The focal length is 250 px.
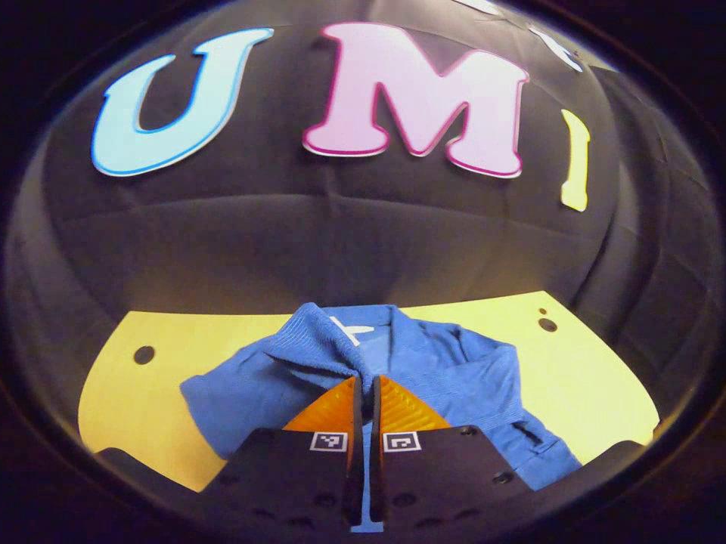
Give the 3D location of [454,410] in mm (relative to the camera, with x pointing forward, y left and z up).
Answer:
(241, -115, -197)

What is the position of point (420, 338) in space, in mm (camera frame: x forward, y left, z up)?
(381, -97, -126)

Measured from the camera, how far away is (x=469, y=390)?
0.27 m

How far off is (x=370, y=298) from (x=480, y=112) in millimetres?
416

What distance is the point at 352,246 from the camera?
1.208 feet

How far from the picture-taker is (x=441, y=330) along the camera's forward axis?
1.292 ft

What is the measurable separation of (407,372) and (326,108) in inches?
16.86

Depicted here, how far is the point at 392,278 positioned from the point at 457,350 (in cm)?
17.7

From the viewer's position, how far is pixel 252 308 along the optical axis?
0.40 m

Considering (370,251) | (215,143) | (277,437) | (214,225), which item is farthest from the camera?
(370,251)

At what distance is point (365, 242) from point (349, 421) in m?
0.31

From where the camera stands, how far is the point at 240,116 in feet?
0.75

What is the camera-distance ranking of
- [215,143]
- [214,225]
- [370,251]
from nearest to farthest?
[215,143] < [214,225] < [370,251]

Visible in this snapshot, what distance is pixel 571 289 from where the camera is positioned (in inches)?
23.27

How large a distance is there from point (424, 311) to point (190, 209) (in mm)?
461

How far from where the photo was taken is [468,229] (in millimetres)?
393

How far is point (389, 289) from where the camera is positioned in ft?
1.41

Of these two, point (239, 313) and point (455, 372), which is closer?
point (455, 372)

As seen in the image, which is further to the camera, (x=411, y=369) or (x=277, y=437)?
(x=411, y=369)

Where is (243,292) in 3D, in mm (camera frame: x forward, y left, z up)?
(372, 202, -37)

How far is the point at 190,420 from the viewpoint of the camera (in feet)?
0.74

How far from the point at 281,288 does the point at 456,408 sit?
33.4cm
